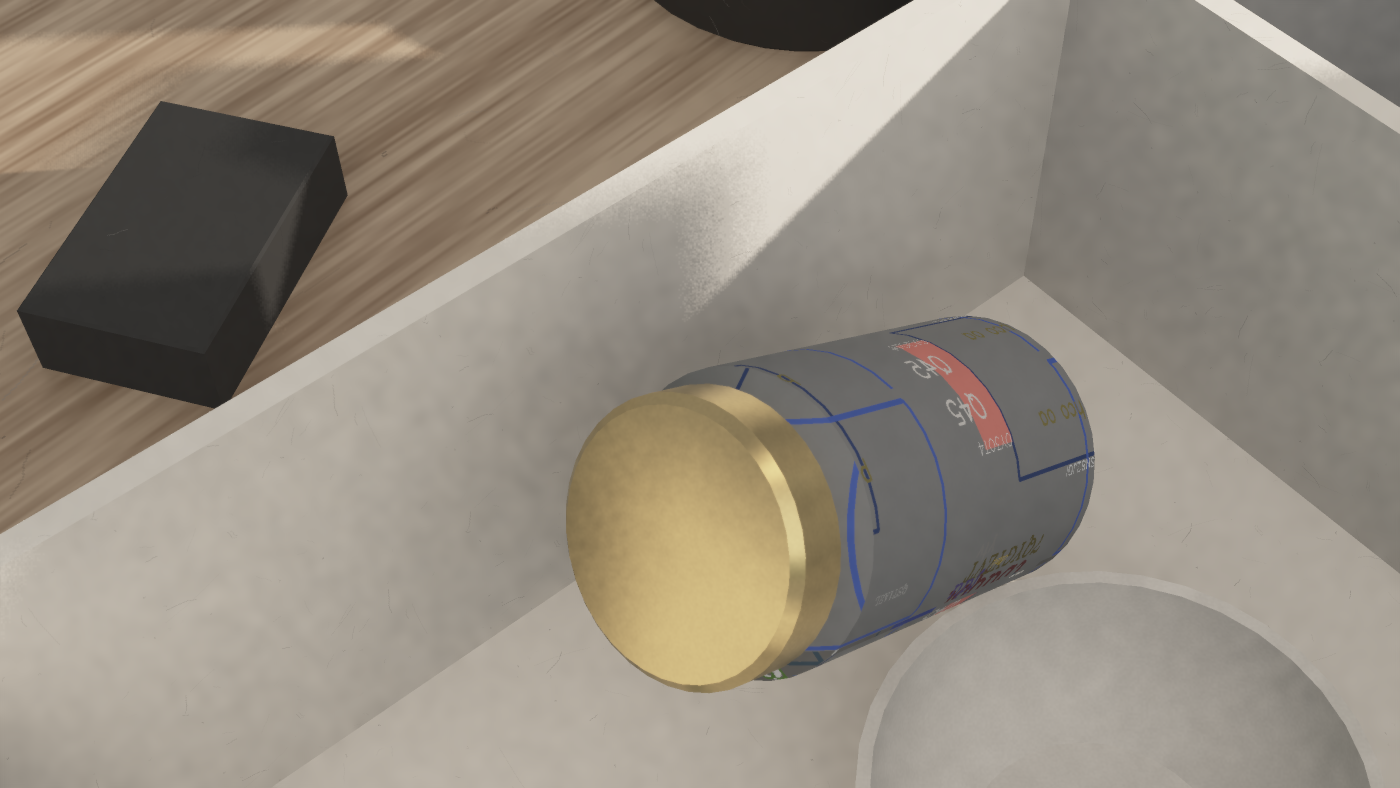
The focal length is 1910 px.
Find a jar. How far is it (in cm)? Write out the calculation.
Pixel: (824, 498)
Opposite edges: (768, 355), (891, 633)
Span in pixels = sqrt((891 - 768)**2 + (633 - 355)**2) = 304 px
Physical span ~ 5.8 cm
Distance from the camera = focal length * physical span / span in pixels = 1910 * 5.8 / 304 = 36.4 cm
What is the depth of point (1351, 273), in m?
0.419
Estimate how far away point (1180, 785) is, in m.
0.422
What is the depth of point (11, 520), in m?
0.481
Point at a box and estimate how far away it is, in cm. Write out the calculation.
Pixel: (186, 255)
Opposite edges: (108, 382), (257, 121)
Span in pixels = sqrt((257 - 108)**2 + (382 - 121)**2) = 301 px
Physical span ~ 8.5 cm
Distance from the camera = focal length * physical span / span in pixels = 1910 * 8.5 / 301 = 53.9 cm
